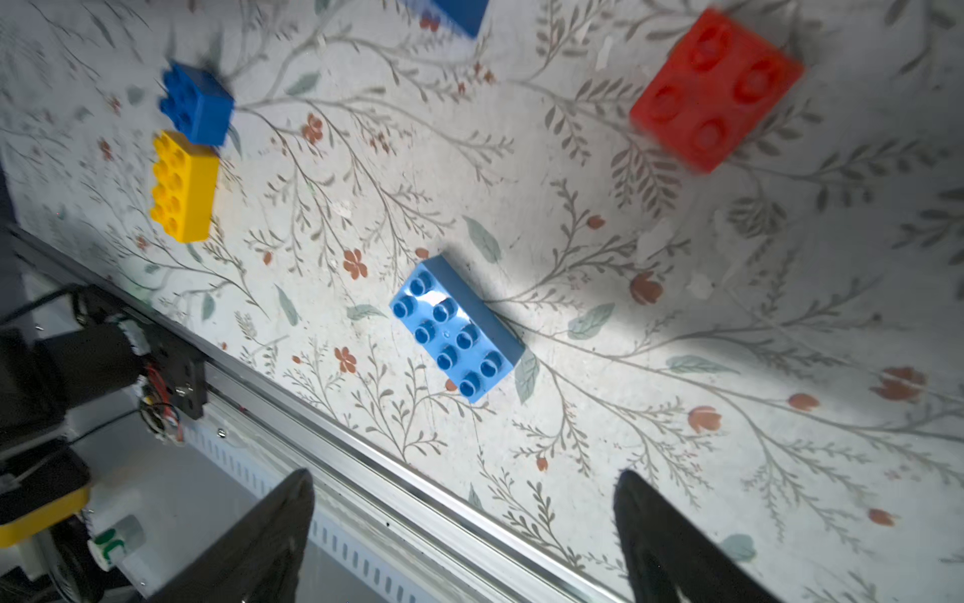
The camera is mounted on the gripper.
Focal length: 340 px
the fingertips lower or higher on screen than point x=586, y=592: higher
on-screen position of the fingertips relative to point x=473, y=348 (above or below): below
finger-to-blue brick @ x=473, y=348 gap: 6.8 cm
